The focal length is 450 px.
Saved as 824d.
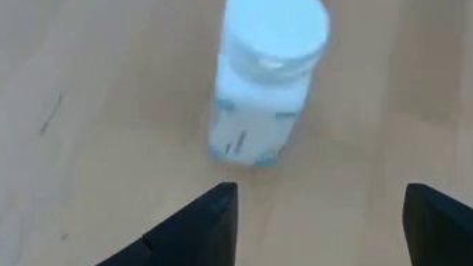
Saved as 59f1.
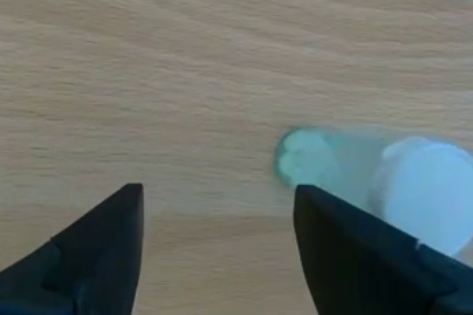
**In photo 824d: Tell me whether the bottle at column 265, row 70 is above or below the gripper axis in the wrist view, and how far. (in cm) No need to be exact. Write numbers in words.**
Up by two centimetres.

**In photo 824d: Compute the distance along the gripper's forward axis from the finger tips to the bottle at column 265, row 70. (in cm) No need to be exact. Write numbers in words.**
Six centimetres.

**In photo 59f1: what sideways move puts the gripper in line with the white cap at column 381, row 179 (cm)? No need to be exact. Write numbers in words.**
Right by three centimetres.

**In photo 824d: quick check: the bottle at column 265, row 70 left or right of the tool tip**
Left.

